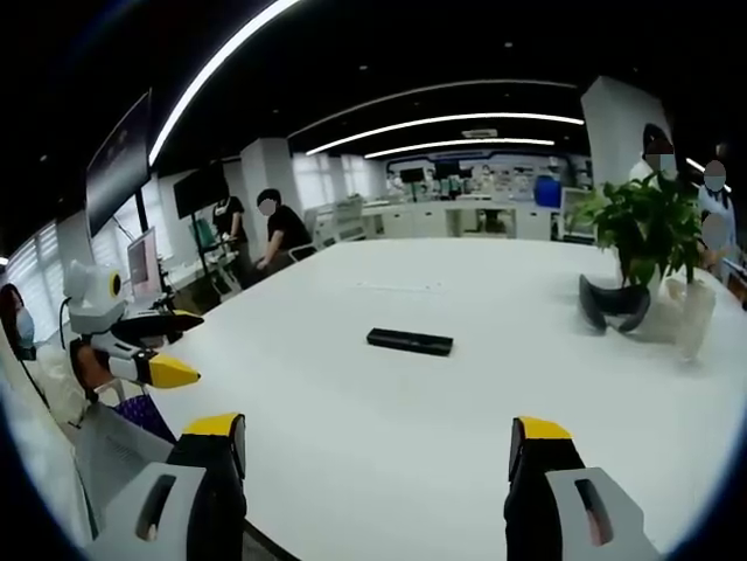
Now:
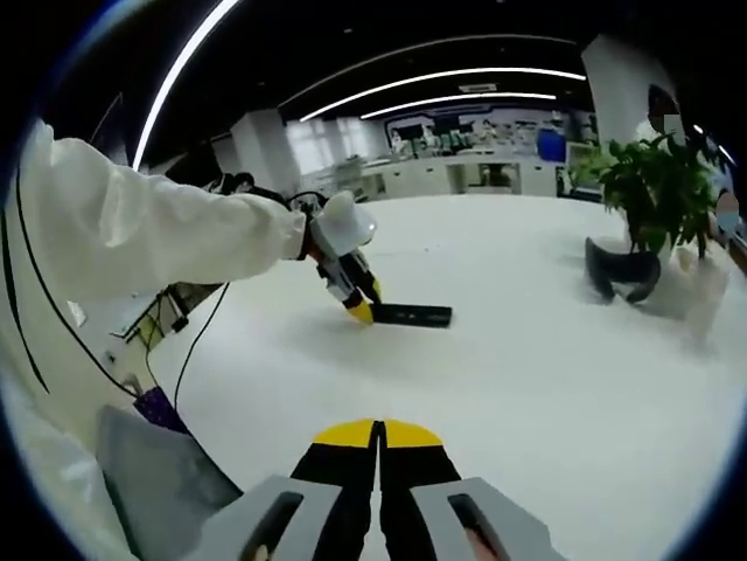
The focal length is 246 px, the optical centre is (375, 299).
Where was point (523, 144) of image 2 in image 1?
[520, 190]
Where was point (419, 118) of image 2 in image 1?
[421, 162]
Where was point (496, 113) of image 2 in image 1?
[495, 159]
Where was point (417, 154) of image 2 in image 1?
[416, 198]
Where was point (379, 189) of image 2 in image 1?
[378, 230]
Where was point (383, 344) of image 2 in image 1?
[386, 371]
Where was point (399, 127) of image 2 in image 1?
[401, 170]
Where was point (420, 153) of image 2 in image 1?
[420, 197]
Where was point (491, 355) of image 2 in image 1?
[492, 383]
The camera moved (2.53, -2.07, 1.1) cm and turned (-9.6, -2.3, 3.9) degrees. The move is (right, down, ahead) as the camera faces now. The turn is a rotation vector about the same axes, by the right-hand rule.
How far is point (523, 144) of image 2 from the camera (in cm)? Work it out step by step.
Match in image 1: (520, 190)
Lens distortion: too large to triangulate
Depth: about 211.9 cm
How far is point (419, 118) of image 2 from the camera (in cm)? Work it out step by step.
Match in image 1: (421, 162)
Lens distortion: too large to triangulate
Depth: about 395.9 cm
